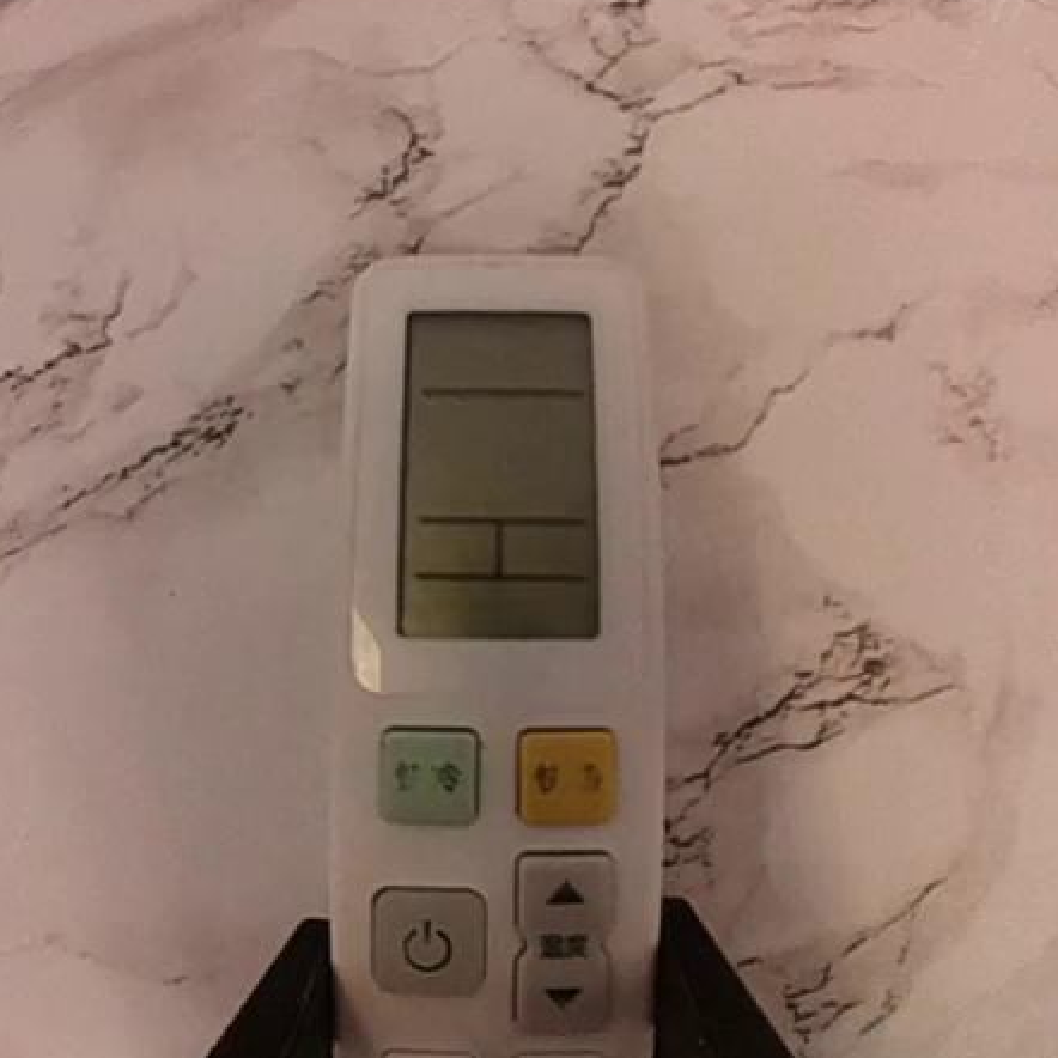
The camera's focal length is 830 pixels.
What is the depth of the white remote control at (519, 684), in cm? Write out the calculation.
True size ~ 3.3 cm
Opposite edges: (341, 684), (664, 684)
Size in pixels = 664 - 341 = 323 px
Depth = focal length * true size / size in pixels = 830 * 3.3 / 323 = 8.5 cm
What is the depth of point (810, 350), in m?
0.110
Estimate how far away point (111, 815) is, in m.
0.104
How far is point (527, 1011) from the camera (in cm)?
7.6
